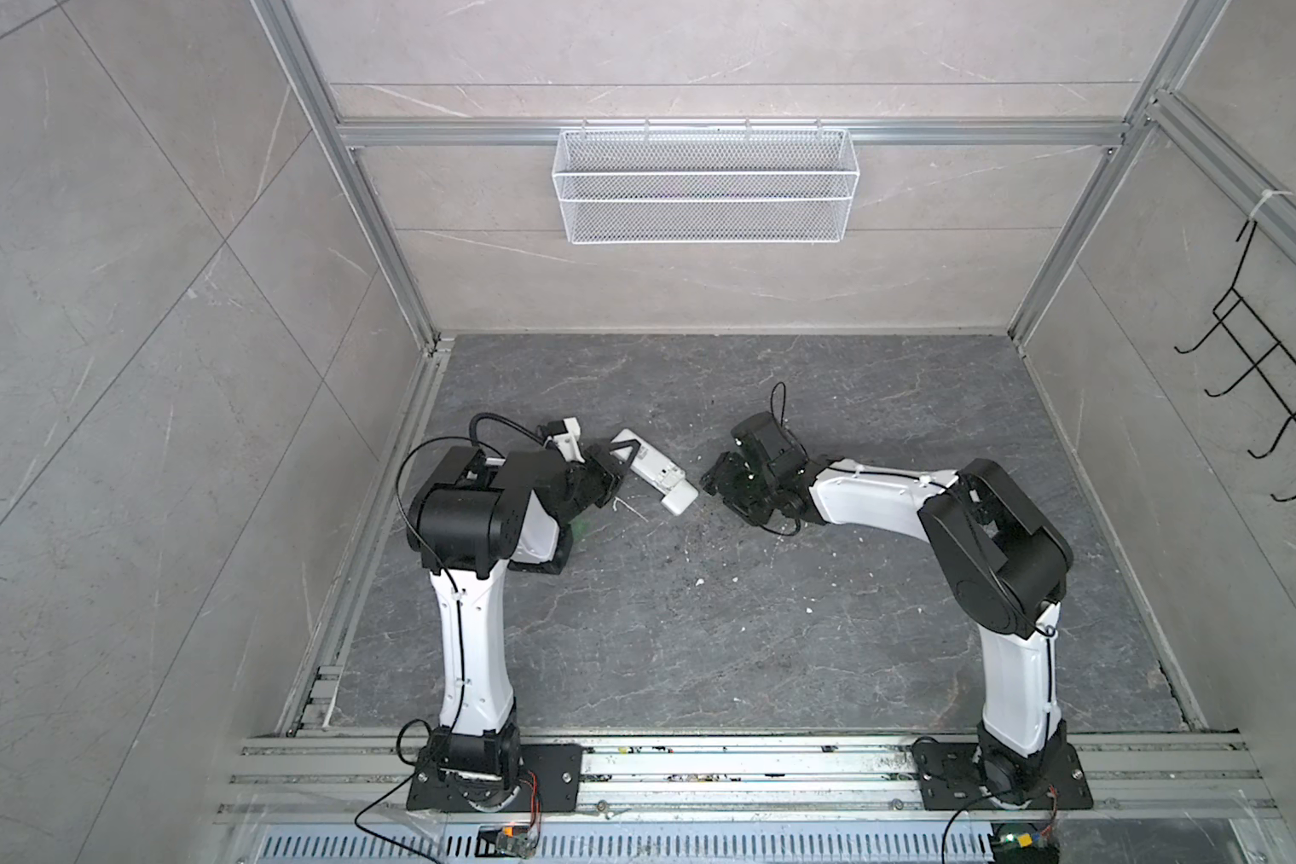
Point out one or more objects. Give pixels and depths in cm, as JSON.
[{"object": "aluminium mounting rail", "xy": [1137, 776], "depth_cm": 76.7}, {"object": "white wire mesh basket", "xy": [795, 190], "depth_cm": 90.2}]
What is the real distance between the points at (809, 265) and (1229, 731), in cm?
89.3
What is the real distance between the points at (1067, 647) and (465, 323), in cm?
115.9
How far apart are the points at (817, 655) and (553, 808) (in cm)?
37.6
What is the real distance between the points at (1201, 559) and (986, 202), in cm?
61.3
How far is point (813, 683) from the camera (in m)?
0.825
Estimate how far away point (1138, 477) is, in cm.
97.2
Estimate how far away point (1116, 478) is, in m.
1.026
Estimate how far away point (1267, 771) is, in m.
0.754
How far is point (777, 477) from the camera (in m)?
0.778
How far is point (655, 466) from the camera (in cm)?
100.6
